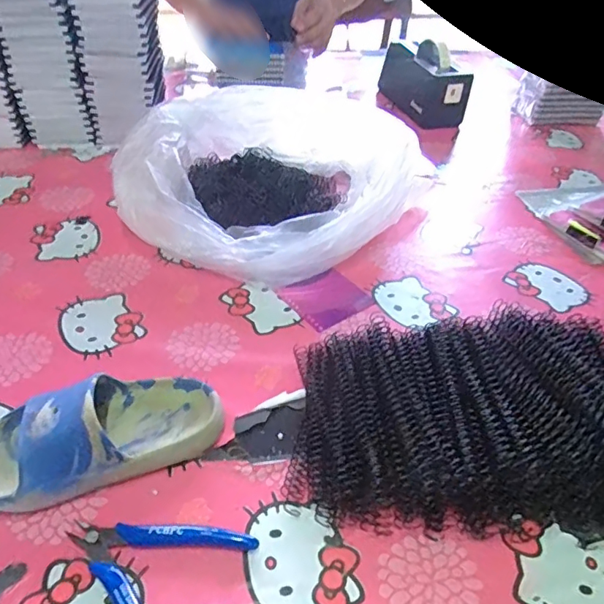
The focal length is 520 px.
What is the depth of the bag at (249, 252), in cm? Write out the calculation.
Endpoints: (112, 159), (409, 201)
Real span ≈ 36.7 cm
Span in pixels = √((409 - 112)² + (201 - 159)²) = 300 px
Distance = focal length × real span / span in pixels = 520 × 36.7 / 300 = 63.6 cm
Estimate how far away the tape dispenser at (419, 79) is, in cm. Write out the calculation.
Endpoints: (377, 84), (472, 84)
Real span ≈ 17.1 cm
Span in pixels = 472 - 377 = 95 px
Distance = focal length × real span / span in pixels = 520 × 17.1 / 95 = 93.6 cm
